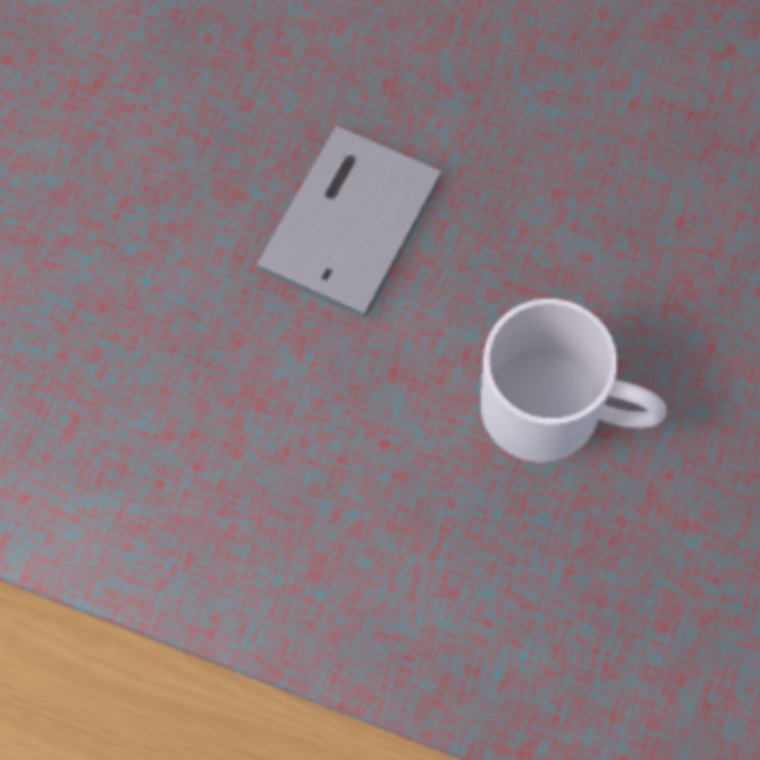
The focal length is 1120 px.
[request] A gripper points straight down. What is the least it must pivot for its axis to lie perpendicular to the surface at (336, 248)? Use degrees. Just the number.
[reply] 0
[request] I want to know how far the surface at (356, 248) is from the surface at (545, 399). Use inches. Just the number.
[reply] 6.3
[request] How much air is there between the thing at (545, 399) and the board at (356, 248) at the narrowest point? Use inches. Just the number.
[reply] 3.5
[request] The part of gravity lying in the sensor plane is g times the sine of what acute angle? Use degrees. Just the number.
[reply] 20
